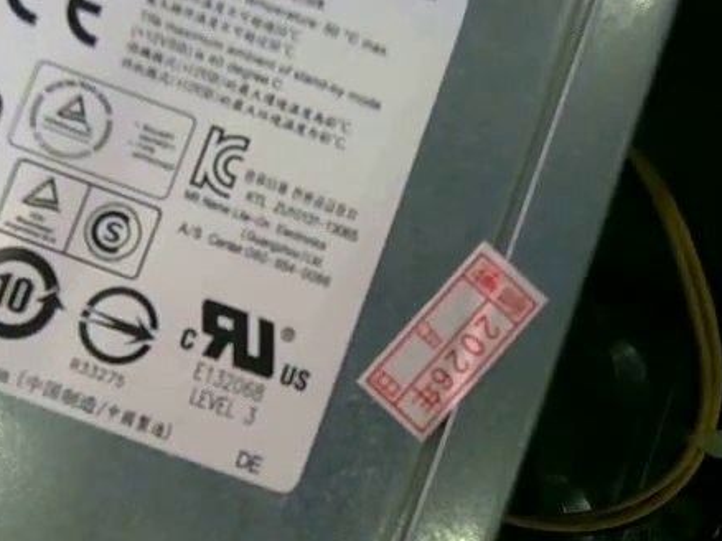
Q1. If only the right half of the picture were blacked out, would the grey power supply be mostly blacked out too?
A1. No.

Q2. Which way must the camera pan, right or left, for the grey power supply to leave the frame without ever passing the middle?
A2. Right.

